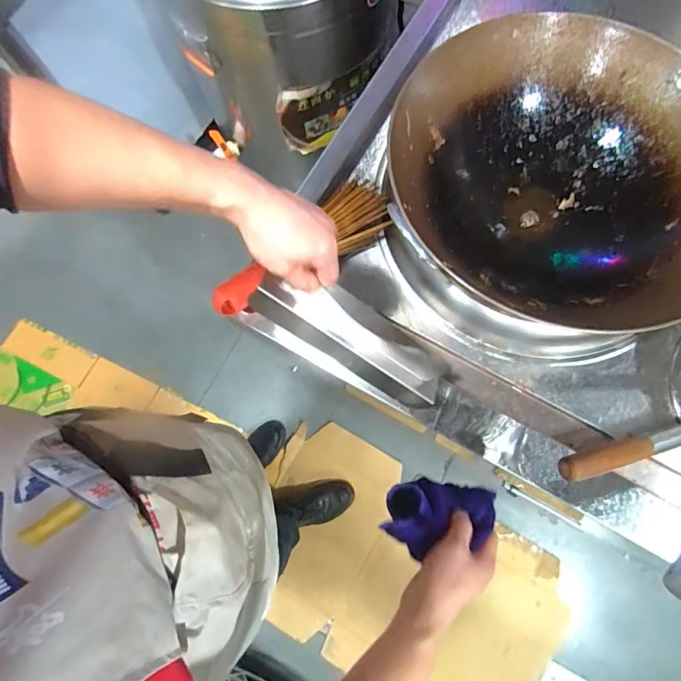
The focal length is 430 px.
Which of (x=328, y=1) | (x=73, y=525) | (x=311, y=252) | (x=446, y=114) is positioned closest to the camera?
(x=73, y=525)

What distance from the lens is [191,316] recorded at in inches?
58.12

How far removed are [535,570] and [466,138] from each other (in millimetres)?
1240

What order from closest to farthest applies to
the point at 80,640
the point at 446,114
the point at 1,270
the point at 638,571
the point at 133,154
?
the point at 80,640 < the point at 133,154 < the point at 446,114 < the point at 638,571 < the point at 1,270

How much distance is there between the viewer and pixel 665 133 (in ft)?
2.103

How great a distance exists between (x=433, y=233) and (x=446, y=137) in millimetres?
163

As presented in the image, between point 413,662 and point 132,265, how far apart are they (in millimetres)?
1451

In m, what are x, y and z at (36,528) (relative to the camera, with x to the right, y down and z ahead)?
(-0.187, 0.116, 0.272)

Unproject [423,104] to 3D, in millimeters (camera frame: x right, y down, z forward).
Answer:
(121, -341, 623)

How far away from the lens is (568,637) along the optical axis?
123.0 cm

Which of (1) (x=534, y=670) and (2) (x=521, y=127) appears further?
(1) (x=534, y=670)

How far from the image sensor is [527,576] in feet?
4.157

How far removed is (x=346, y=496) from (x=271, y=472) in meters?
0.257

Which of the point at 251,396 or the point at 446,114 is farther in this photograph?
the point at 251,396

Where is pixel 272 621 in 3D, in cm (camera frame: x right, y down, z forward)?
(-20.5, 86.1, 131.4)

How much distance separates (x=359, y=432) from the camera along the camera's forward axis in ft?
4.512

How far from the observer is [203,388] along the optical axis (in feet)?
4.704

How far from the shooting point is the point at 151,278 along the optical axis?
1482mm

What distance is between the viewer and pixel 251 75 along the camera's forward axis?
41.96 inches

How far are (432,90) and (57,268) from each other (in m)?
1.402

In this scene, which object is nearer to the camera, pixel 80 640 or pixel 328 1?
pixel 80 640

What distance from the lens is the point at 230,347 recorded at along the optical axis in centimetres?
144.7

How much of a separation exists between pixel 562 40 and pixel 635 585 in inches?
54.95
